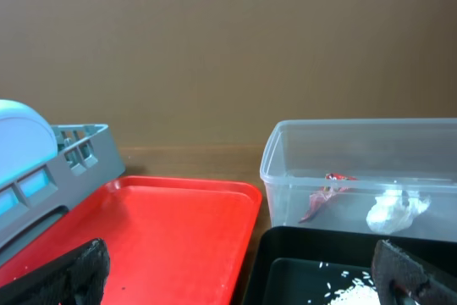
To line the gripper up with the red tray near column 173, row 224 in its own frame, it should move 9.9 centimeters to the left and 19.1 centimeters down.
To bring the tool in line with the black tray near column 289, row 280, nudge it right.
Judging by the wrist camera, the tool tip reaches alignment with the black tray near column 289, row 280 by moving down.
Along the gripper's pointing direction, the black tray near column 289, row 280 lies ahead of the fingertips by 14.0 centimeters.
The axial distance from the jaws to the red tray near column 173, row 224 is 24.8 centimeters.
